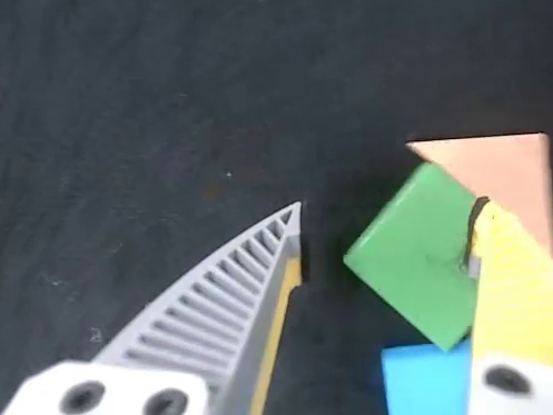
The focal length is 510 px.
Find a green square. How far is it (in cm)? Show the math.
Location: (416, 258)
Endpoints: (393, 308), (470, 217)
Span in pixels = √((470 − 393)² + (308 − 217)²) = 119 px
Actual span ≈ 3.1 cm
Depth = focal length × actual span ÷ span in pixels = 510 × 3.1 ÷ 119 = 13.3 cm
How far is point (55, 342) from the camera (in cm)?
13.9
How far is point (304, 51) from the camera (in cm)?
13.8
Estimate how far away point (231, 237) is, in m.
0.14
